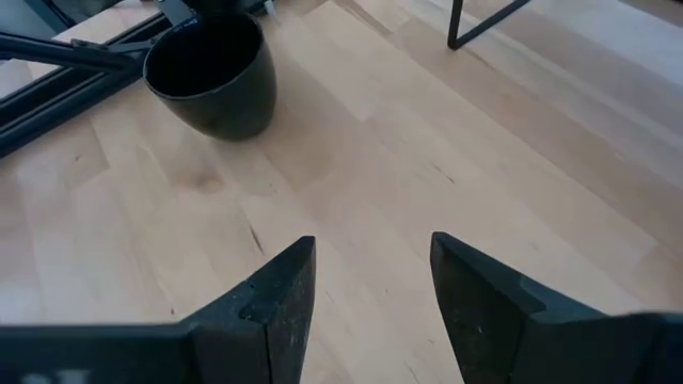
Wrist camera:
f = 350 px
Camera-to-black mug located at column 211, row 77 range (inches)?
13.9 in

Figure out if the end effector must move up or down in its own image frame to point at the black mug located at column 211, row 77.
up

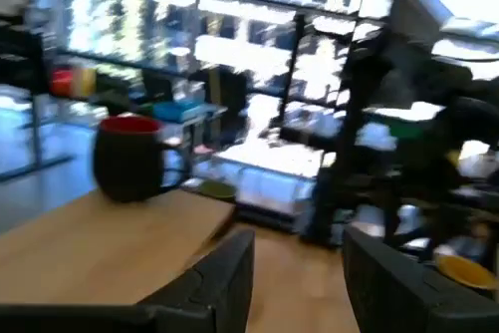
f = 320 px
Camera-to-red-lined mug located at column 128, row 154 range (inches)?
16.7 in

